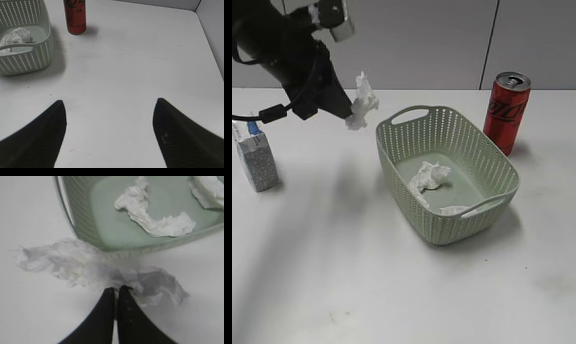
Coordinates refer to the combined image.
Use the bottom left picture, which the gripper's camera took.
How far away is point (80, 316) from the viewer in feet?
0.863

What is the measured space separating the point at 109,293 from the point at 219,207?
0.241m

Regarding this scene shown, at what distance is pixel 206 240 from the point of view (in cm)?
26.8

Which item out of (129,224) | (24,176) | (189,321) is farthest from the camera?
(24,176)

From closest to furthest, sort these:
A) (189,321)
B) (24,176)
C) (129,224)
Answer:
(189,321), (129,224), (24,176)

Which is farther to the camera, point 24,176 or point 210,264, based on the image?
point 24,176

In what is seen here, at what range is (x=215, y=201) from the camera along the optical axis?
0.857ft

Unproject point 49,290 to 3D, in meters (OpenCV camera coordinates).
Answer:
(-0.091, 0.045, 0.278)

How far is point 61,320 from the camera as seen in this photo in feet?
0.869

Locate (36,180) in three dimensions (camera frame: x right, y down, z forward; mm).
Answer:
(-135, -140, 330)

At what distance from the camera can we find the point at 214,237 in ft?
0.879

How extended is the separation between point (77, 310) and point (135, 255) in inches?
4.44

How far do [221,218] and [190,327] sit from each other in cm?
15.6

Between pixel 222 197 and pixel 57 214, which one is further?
pixel 57 214

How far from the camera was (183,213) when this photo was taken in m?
0.275

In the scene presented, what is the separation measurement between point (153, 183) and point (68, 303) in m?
0.226

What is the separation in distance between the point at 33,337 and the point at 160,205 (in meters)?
0.265

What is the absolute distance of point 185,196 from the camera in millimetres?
285

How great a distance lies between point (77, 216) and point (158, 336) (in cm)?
21.3

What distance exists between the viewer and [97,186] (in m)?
0.307

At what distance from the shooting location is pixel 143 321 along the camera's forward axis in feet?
0.266

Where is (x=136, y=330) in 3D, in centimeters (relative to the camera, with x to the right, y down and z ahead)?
(1.0, 2.7, 7.5)
